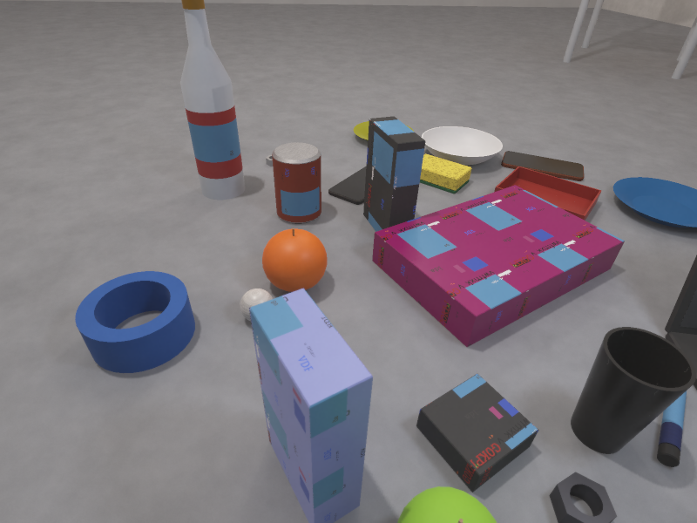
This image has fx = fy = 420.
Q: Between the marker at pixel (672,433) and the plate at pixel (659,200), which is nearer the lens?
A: The marker.
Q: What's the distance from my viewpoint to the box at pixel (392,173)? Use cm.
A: Around 57.3 cm.
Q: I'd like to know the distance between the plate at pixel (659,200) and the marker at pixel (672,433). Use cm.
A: Around 54.4 cm.
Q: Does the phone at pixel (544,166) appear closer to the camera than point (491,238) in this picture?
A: No.
